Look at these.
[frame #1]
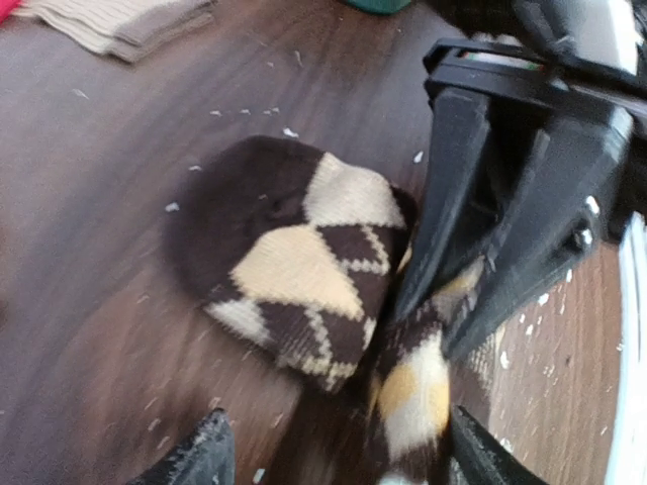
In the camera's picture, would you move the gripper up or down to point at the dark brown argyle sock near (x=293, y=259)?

That's a move up.

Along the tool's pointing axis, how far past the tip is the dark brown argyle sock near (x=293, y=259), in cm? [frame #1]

3.3 centimetres forward.

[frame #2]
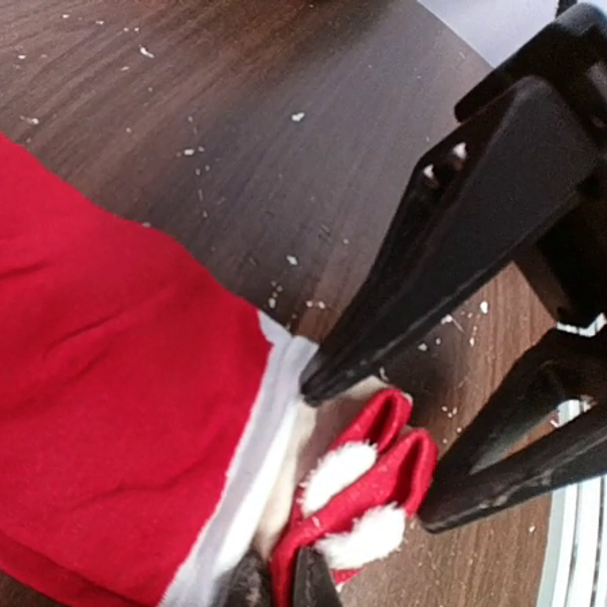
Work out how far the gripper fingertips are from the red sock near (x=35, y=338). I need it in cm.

approx 7.4 centimetres

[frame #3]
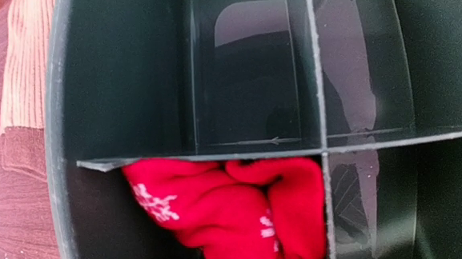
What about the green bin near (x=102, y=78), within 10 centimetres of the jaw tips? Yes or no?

Yes

